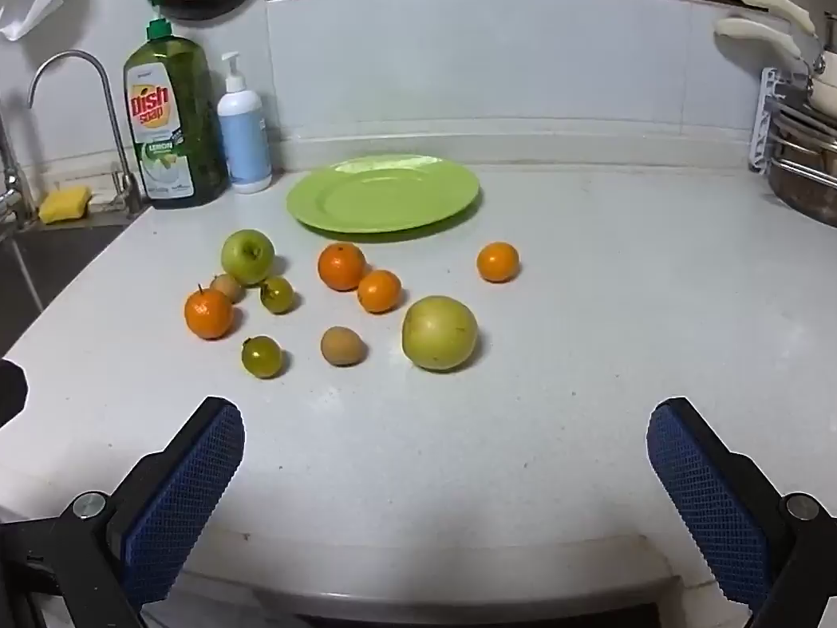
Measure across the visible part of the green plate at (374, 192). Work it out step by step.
True size ≈ 21.9 cm
Edge pixels: (289, 194), (477, 194)
Size in pixels = 477 - 289 = 188 px
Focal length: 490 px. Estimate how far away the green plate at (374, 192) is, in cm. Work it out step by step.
Depth = focal length × true size / size in pixels = 490 × 21.9 / 188 = 57.1 cm
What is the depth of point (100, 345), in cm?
34.2
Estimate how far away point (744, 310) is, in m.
0.367
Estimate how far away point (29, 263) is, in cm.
56.8
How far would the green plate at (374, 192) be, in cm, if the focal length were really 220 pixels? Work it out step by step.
Depth = focal length × true size / size in pixels = 220 × 21.9 / 188 = 25.6 cm
